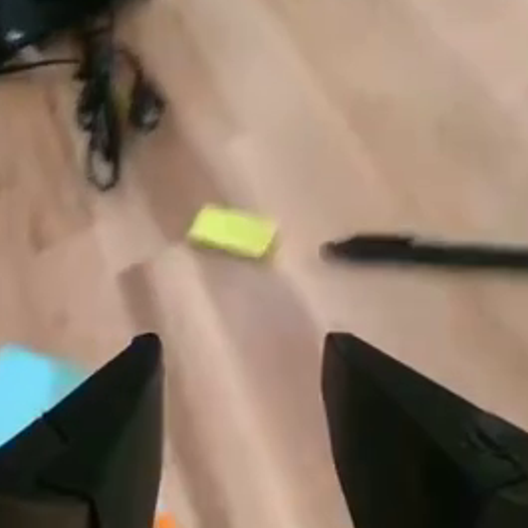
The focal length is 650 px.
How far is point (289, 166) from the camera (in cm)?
35.3
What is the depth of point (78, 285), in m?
0.367
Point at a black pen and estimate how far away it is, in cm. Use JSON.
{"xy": [367, 248], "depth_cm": 31.0}
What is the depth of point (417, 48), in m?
0.359
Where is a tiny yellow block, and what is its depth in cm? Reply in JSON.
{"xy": [230, 230], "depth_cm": 34.1}
